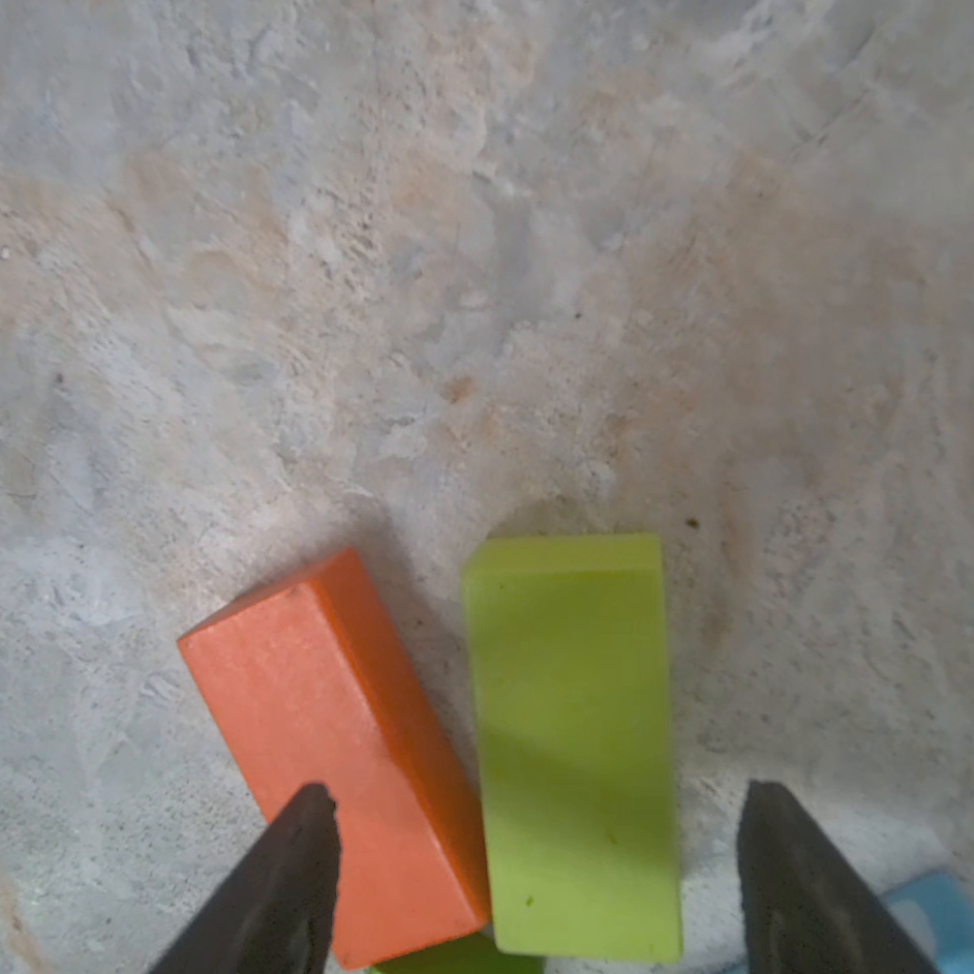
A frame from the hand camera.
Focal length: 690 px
I'd like the real length of the short orange block at 337,759, please.
Answer:
approx. 6.3 cm
Estimate depth: the lime block at 569,749.
Answer:
approx. 10.7 cm
